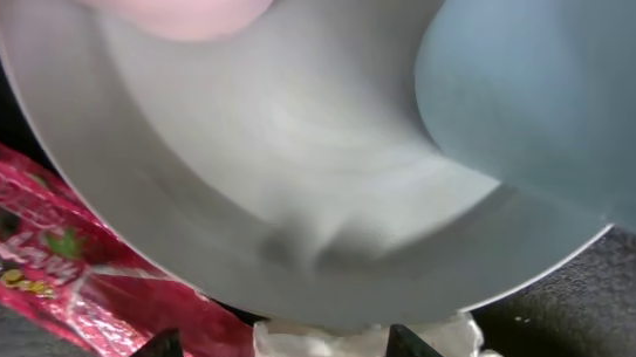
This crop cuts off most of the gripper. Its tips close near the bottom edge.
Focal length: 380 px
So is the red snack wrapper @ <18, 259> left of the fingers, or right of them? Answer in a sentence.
Measured against the claw, the red snack wrapper @ <18, 259> lies left.
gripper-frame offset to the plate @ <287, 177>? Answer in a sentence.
In the end effector's own frame, reaching the plate @ <287, 177> takes a move of 0.1cm right, 2.8cm up and 4.3cm forward.
